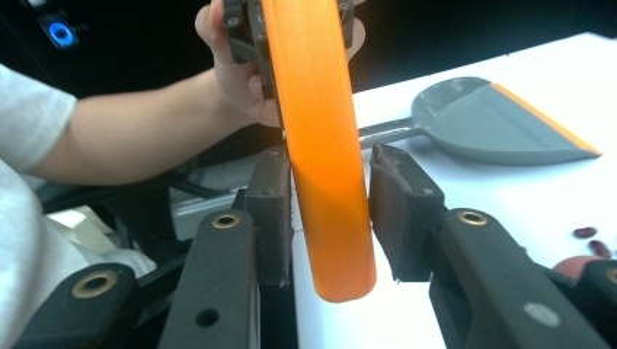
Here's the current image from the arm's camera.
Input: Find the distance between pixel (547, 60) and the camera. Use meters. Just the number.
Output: 0.455
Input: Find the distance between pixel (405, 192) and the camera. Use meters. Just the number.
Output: 0.075
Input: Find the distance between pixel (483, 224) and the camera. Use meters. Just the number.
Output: 0.067
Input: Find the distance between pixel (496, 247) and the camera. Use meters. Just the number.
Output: 0.060
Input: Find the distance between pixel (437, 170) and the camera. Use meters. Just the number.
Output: 0.343
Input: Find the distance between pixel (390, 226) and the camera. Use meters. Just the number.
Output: 0.085
